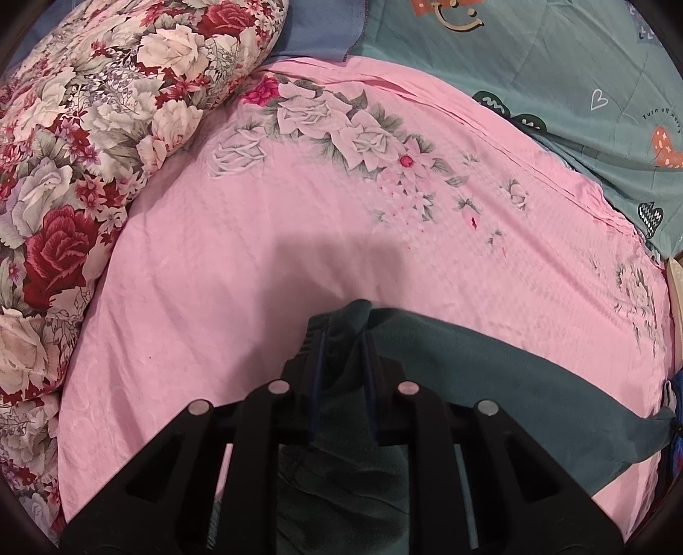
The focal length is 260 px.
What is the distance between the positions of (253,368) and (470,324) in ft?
0.506

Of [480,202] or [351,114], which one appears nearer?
[480,202]

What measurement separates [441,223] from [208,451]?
0.224 meters

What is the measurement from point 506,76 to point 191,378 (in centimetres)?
55.7

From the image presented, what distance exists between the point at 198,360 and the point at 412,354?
0.132 metres

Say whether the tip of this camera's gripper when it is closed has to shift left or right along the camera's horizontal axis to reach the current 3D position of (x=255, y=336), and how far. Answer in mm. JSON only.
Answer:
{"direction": "left", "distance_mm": 52}

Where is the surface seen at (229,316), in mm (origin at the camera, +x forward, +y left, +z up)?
(155, 71, -29)

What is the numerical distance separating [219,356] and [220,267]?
6.0cm

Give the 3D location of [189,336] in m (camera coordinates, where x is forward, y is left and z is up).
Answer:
(0.144, 0.096, -0.041)

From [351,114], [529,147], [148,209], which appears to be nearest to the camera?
[148,209]

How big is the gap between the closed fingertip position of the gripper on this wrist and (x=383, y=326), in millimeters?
34

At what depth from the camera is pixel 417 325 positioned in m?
0.157

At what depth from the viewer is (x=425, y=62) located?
0.325 meters

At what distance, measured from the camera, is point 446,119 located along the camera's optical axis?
0.289 meters

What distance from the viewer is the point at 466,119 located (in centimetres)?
29.5

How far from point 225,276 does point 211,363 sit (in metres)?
0.059

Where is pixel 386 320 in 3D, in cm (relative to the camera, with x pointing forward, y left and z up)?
(15.6, -2.7, -3.0)

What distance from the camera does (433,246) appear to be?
202 mm

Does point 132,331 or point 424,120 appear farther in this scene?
point 424,120

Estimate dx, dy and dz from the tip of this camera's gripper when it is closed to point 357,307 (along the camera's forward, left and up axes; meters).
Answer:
(0.022, -0.010, 0.014)

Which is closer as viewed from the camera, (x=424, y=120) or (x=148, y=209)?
(x=148, y=209)

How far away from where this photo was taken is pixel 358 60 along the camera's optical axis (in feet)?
0.949

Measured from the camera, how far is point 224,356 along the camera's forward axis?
14.4 cm

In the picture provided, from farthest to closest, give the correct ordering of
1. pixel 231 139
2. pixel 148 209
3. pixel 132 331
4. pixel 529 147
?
pixel 529 147 → pixel 231 139 → pixel 148 209 → pixel 132 331

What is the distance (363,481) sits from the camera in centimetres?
10.7

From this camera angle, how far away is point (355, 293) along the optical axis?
6.91 inches

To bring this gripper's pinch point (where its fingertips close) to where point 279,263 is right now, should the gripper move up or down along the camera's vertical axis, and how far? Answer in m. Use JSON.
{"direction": "up", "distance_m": 0.040}
